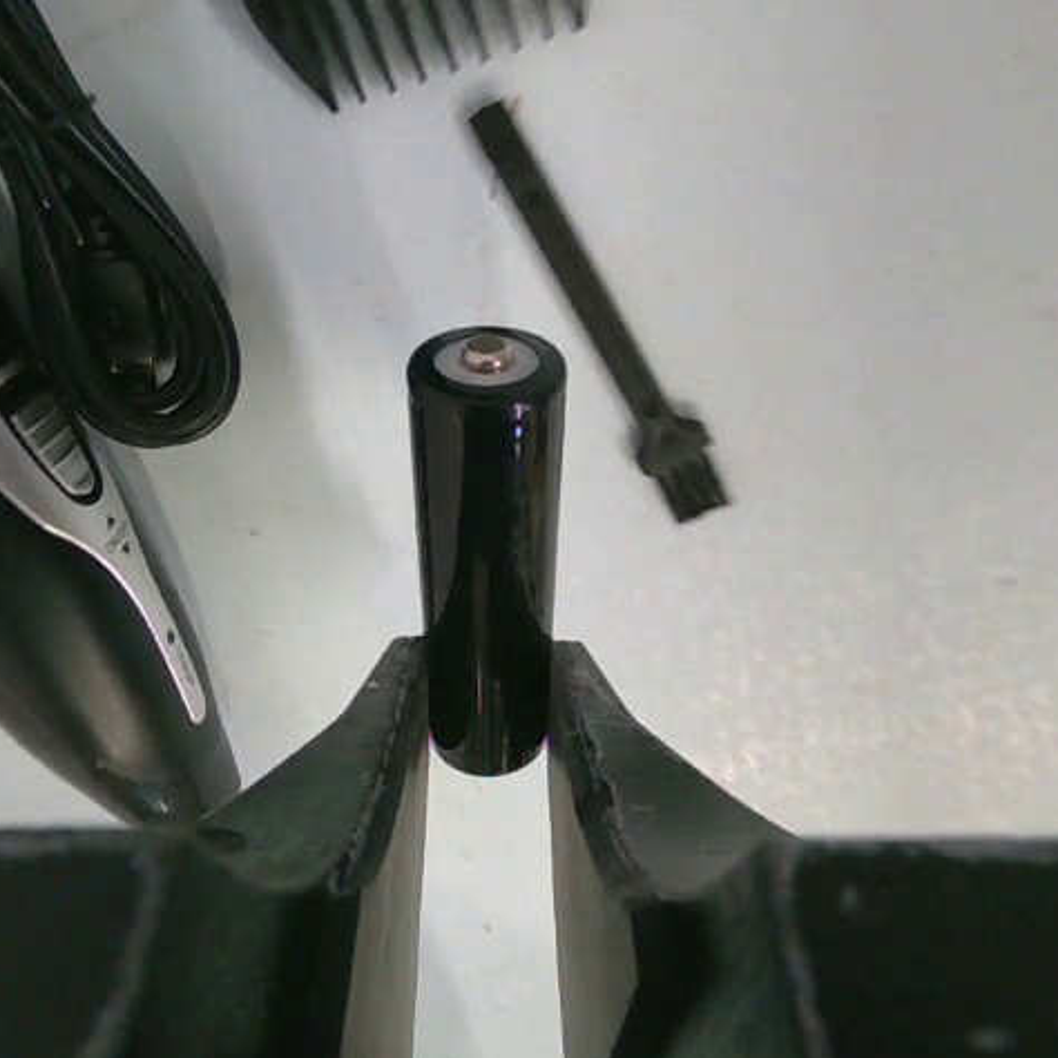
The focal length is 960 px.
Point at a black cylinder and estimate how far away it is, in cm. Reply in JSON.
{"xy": [483, 369], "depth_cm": 10.8}
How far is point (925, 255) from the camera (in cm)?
15.4
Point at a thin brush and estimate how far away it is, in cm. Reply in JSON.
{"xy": [675, 436], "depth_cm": 17.0}
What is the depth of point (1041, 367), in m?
0.164
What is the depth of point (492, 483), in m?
0.110
